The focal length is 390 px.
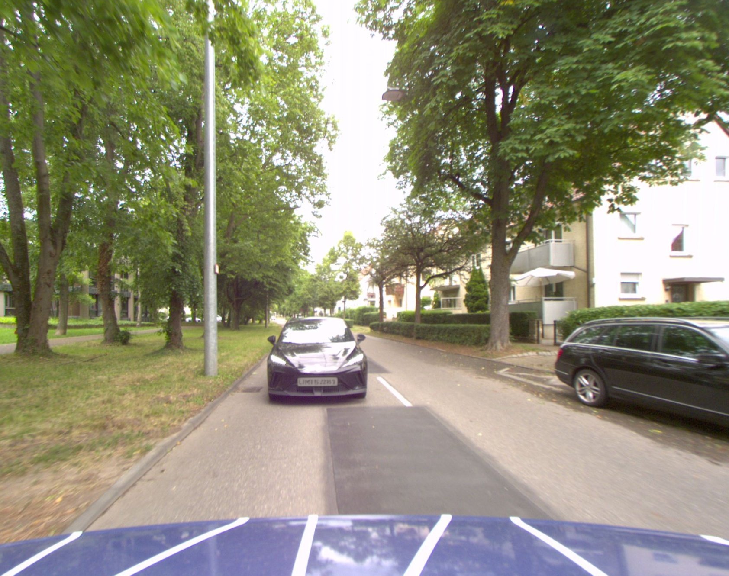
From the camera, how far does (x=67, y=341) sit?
64.0 ft

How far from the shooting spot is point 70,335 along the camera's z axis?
2412cm

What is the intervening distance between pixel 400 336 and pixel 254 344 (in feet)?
34.2

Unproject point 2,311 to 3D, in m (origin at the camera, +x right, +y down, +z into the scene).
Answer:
(-34.35, 2.16, 33.09)

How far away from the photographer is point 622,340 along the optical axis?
6.79 meters

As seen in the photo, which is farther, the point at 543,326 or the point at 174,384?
the point at 543,326

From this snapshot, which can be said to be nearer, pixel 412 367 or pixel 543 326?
pixel 412 367

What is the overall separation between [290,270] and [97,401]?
33774 mm

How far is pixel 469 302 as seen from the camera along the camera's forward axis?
96.9 ft

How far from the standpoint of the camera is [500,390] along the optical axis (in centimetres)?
886

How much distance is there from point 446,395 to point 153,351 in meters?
13.1

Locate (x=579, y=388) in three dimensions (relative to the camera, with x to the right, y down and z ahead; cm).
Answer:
(353, 172, 703)

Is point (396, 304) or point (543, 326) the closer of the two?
point (543, 326)

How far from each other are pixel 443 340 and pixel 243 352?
10.1m

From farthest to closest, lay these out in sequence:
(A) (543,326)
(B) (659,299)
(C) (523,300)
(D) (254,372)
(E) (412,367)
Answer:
(C) (523,300) → (B) (659,299) → (A) (543,326) → (E) (412,367) → (D) (254,372)

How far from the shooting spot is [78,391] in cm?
712

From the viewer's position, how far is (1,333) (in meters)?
22.7

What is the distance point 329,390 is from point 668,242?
69.1ft

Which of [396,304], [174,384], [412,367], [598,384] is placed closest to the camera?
[598,384]

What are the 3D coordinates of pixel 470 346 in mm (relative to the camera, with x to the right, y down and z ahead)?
(4335, 2525, 17195)

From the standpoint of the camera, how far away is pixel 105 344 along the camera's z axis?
16426mm

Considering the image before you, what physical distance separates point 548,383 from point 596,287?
12.3m

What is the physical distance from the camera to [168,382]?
813cm
